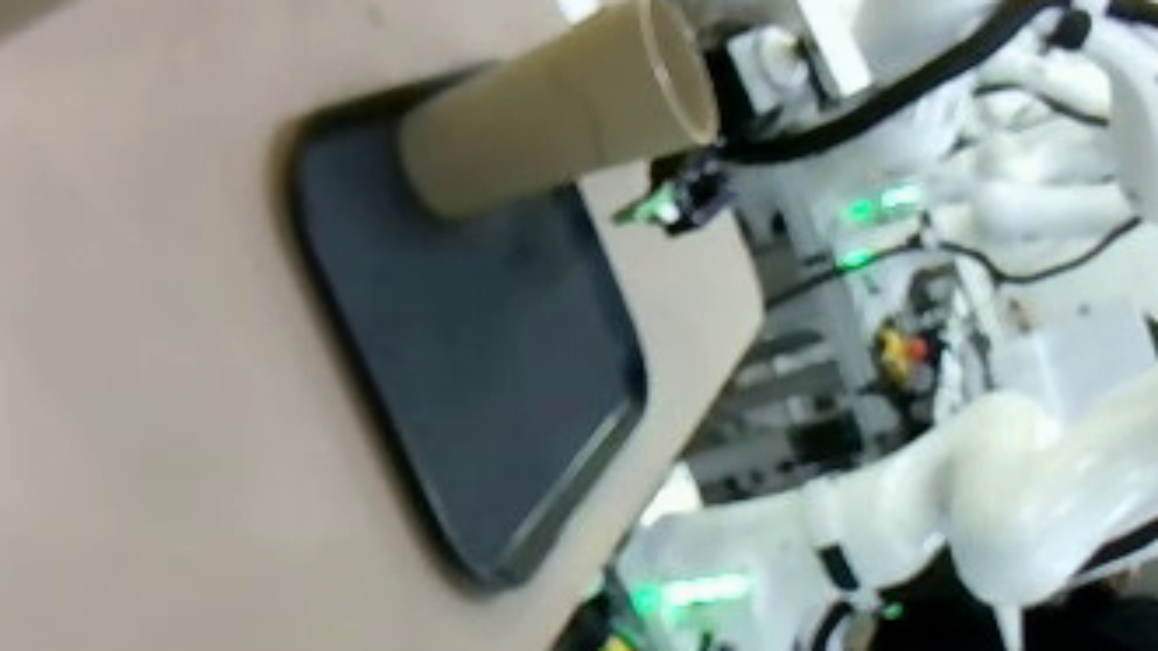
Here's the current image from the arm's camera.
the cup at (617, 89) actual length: 17 centimeters
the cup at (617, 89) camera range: 62 centimeters
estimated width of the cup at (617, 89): 7 centimeters
